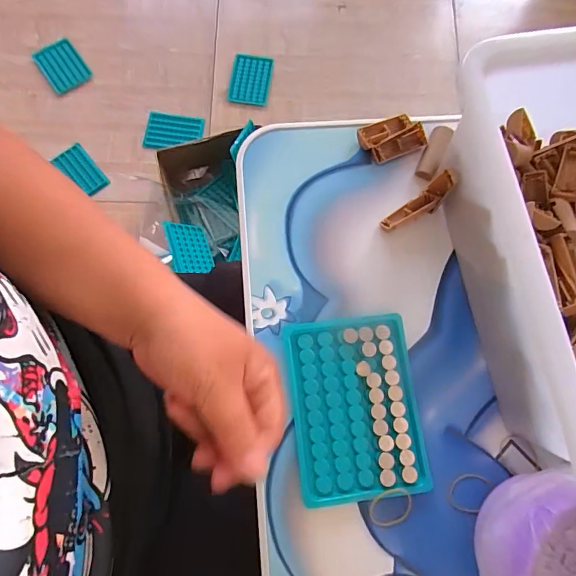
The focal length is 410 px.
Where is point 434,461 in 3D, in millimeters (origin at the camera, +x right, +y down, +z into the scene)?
(111, 132, 312)

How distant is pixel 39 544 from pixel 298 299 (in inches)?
8.68

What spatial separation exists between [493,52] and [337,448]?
0.288 metres

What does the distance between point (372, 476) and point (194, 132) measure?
34.18 inches

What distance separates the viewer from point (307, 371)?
31.8 cm

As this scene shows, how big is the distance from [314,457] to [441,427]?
0.102 m

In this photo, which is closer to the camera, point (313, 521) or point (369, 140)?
point (313, 521)

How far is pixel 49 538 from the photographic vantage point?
19.8cm

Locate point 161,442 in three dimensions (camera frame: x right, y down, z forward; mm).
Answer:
(-100, 122, 326)

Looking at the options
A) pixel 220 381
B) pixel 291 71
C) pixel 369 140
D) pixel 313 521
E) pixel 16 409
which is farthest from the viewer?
pixel 291 71

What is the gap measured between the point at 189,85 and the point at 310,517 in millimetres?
1027

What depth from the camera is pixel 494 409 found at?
0.323m

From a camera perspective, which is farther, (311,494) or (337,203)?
(337,203)

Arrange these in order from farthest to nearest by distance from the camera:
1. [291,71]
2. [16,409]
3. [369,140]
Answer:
[291,71] > [369,140] > [16,409]

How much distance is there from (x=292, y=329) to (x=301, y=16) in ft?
3.536

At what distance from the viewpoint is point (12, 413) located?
18.8 cm

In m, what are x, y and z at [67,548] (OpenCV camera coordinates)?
(-0.115, 0.136, 0.214)

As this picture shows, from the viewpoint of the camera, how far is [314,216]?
0.354 meters

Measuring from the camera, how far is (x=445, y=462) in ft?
1.025

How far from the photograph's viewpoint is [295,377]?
0.317m

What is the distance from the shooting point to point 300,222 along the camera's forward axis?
1.150 ft

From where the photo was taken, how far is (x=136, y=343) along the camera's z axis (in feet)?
0.815

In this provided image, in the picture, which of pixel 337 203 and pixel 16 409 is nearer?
pixel 16 409
